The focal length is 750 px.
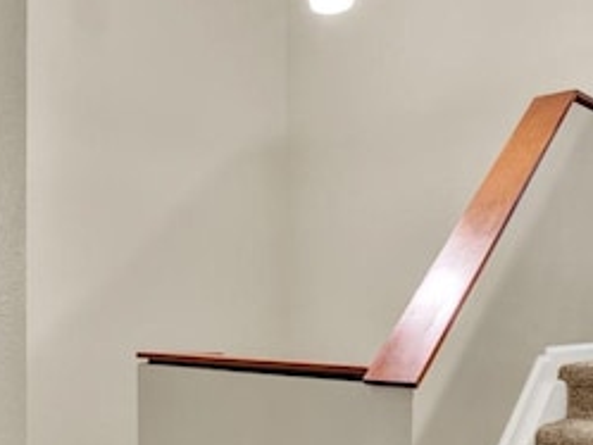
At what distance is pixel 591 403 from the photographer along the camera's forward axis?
2.48 meters

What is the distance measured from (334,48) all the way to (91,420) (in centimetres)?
227

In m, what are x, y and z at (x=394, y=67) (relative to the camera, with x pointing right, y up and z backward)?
(0.44, 0.73, -3.88)

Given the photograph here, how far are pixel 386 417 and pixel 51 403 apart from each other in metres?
1.57

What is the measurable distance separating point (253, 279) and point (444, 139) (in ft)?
3.64

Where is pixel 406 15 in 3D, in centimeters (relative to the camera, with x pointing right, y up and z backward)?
(48, 97, -388)

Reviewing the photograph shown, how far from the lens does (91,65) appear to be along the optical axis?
3.12 m

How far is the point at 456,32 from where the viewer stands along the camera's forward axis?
12.2 ft

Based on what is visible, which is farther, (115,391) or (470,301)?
(115,391)

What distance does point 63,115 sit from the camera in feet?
9.71

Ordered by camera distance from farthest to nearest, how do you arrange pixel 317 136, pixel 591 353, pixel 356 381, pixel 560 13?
pixel 317 136
pixel 560 13
pixel 591 353
pixel 356 381

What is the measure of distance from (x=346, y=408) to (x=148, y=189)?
5.89ft

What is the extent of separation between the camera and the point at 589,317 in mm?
2771

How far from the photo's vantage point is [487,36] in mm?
3631

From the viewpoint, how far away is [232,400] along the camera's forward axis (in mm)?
2026

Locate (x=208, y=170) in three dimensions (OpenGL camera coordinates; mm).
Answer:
(-438, 246, -3643)

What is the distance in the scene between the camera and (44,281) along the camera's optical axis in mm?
2794

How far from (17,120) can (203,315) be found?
7.39 ft

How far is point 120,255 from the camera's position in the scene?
3.13 metres

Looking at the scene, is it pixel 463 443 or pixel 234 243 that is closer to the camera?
pixel 463 443

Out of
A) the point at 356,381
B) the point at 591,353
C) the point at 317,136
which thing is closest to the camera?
the point at 356,381

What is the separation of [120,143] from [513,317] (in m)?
1.77
